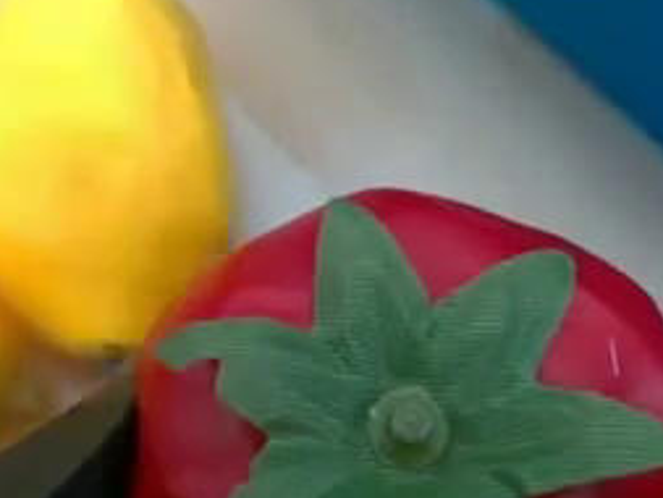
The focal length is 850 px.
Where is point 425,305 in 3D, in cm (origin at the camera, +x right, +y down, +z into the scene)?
(1.0, 0.6, 8.7)

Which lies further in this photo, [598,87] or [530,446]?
[598,87]

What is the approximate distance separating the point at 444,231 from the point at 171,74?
62 mm

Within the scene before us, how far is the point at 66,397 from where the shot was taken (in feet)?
0.522

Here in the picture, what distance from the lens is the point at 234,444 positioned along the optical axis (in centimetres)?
8.0

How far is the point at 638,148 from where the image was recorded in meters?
0.174

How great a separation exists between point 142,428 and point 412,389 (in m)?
0.028

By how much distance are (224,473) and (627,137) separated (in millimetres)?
127

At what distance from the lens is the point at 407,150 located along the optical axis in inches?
6.86

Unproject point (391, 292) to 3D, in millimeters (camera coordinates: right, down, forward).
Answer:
(6, 4, 87)

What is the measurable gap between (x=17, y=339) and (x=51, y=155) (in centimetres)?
3.3

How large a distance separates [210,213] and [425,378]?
0.221 feet

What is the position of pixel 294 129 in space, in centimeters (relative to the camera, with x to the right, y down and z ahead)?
(-0.8, -2.4, 17.6)

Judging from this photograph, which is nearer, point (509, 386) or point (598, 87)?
point (509, 386)

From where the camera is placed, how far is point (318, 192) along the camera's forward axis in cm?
17.2

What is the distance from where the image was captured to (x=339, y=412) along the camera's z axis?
3.16 inches

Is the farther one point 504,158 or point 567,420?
point 504,158

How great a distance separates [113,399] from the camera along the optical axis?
96 millimetres

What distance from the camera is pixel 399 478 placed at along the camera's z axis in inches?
3.05

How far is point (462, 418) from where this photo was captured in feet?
0.263

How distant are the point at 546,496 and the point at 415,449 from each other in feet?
0.043
